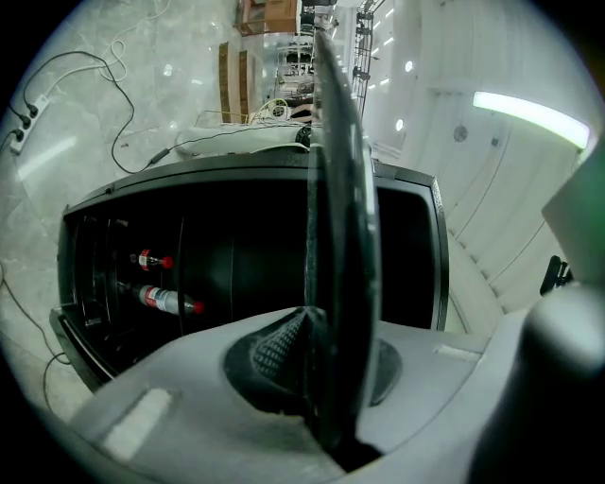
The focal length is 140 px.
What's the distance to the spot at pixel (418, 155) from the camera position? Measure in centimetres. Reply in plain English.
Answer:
The camera sees the spot at pixel (418, 155) at a depth of 196.2 centimetres.
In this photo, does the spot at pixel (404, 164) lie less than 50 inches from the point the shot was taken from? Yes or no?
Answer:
no
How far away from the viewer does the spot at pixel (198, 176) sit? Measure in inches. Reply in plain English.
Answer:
In this image, the depth of the spot at pixel (198, 176) is roughly 5.4 inches.
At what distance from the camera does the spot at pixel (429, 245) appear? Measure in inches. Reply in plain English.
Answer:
Looking through the camera, the spot at pixel (429, 245) is about 5.6 inches away.
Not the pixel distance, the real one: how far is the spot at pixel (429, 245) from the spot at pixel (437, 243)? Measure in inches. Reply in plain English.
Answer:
The direct distance between the spot at pixel (429, 245) and the spot at pixel (437, 243) works out to 0.4 inches.
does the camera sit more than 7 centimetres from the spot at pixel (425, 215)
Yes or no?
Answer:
yes
